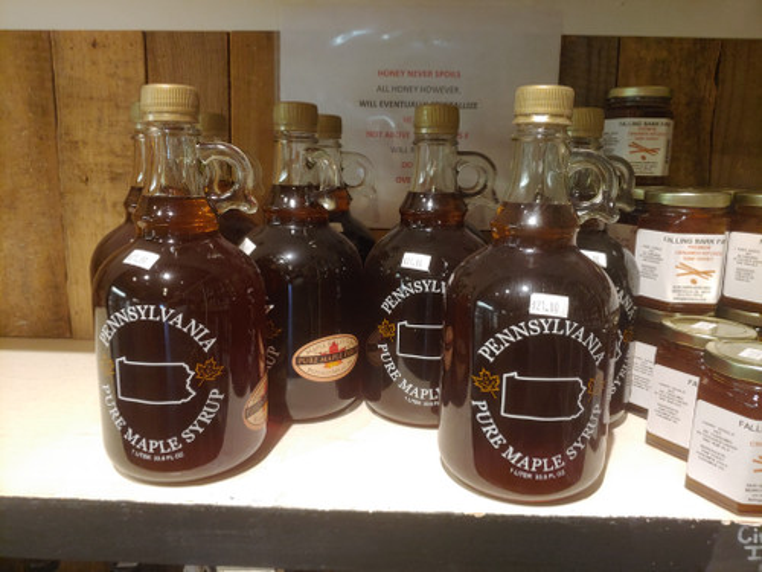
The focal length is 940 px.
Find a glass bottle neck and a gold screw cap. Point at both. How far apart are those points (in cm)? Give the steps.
Glass bottle neck: pixel (538, 191), depth ≈ 59.9 cm
Gold screw cap: pixel (169, 102), depth ≈ 57.1 cm
Gap in the image plane ≈ 23.5 cm
Depth gap = 59.9 - 57.1 = 2.8 cm
Distance = √(gap in the image plane² + depth gap²) = √(23.5² + 2.8²) = 23.7 cm
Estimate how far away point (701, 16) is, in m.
0.834
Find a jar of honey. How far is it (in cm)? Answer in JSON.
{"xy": [683, 375], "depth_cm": 64.9}
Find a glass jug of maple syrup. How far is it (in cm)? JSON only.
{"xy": [531, 327], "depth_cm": 57.8}
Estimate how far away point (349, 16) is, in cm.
85.0
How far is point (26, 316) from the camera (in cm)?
91.7
